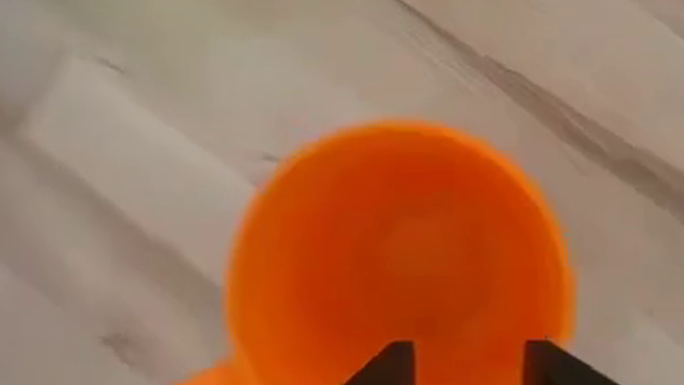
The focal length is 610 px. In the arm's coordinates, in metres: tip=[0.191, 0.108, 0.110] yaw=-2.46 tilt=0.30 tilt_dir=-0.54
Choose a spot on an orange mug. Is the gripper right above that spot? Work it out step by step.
Orange mug: at (397, 246)
Spot straight below the gripper: (482, 284)
Error right in the image ≈ -0.033 m
Error up in the image ≈ 0.014 m
Image right, in the arm's axes = (cos(yaw), sin(yaw)) = (cos(-2.46), sin(-2.46)) = (-0.777, -0.630)
Image up, in the arm's axes = (-sin(yaw), cos(yaw)) = (0.630, -0.777)
Move = error right × image right + error up × image up = -0.033 × (-0.777, -0.630) + 0.014 × (0.630, -0.777) = (0.034, 0.010) m
Goal = tip + move = (0.191, 0.108) + (0.034, 0.010) = (0.225, 0.118) m
Length of the move = √(0.034² + 0.010²) = 0.035 m
Lined up (within 0.02 m)? 0.035 ≥ 0.02, so no
